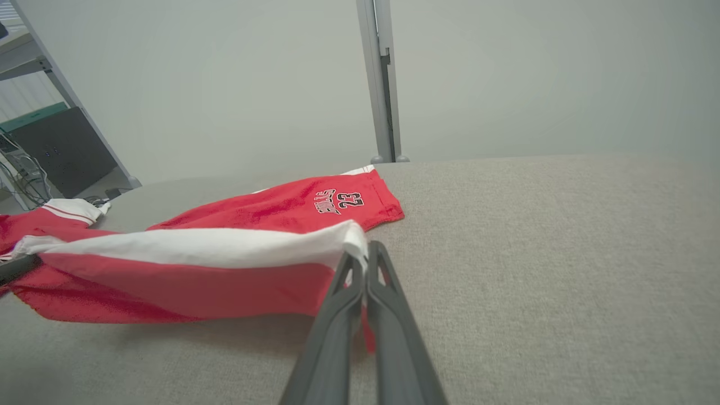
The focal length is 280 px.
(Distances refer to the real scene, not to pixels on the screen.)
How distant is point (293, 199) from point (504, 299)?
0.271 meters

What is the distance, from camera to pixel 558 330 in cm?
19.3

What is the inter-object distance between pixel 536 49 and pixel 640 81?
0.223m

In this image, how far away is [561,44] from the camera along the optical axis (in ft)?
1.788

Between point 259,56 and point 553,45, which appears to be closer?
point 553,45

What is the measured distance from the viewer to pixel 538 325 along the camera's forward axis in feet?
0.650

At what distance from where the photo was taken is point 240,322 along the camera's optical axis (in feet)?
0.800

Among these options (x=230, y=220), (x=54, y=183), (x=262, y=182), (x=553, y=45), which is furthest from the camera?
(x=54, y=183)

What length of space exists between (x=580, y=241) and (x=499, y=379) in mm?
166

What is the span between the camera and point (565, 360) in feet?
0.579

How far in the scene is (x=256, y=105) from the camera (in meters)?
0.787

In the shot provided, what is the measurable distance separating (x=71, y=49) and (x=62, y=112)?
1.200m

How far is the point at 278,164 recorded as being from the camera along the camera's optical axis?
886mm

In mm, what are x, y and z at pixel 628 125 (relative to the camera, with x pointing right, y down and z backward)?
(598, -219, -594)

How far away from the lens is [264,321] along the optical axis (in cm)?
23.9

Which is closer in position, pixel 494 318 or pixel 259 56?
pixel 494 318

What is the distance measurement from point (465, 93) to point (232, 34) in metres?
0.596

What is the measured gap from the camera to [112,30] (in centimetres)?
73.6

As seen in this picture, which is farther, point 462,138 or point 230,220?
point 462,138

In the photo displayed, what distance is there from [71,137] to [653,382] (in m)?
2.535

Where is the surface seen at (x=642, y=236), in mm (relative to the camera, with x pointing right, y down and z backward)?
(265, 12, -250)

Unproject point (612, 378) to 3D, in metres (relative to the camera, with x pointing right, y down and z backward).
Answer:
(0.157, 0.096, -0.164)

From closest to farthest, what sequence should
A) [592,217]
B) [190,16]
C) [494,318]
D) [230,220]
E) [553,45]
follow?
1. [494,318]
2. [592,217]
3. [230,220]
4. [553,45]
5. [190,16]
